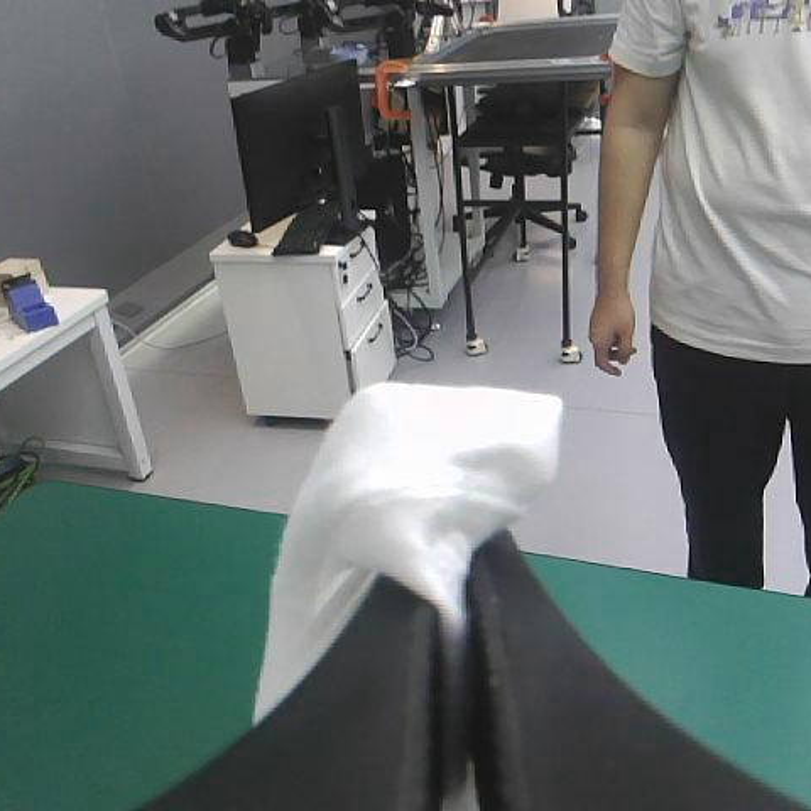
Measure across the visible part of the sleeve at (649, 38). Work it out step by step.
Physical span ≈ 9.7 cm
Edge pixels: (614, 38), (685, 38)
Apparent span = 685 - 614 = 71 px
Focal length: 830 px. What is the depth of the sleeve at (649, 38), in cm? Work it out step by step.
Distance from the camera = focal length * physical span / apparent span = 830 * 9.7 / 71 = 113.4 cm
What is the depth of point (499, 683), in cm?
8.0
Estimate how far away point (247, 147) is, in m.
2.210
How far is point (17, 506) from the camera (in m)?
1.091
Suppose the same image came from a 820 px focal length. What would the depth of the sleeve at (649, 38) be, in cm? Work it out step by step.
Distance from the camera = focal length * physical span / apparent span = 820 * 9.7 / 71 = 112.0 cm
